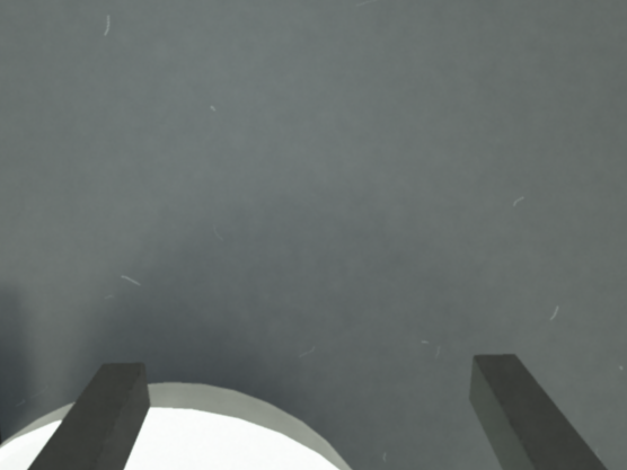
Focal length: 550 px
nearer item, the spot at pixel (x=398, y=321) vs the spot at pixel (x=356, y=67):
The spot at pixel (x=356, y=67).
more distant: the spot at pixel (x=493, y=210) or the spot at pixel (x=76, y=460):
The spot at pixel (x=493, y=210).
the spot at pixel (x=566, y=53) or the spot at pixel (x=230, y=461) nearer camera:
The spot at pixel (x=566, y=53).
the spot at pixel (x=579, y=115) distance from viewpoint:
176 mm.
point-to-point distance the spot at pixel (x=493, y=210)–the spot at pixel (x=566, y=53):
52 mm.
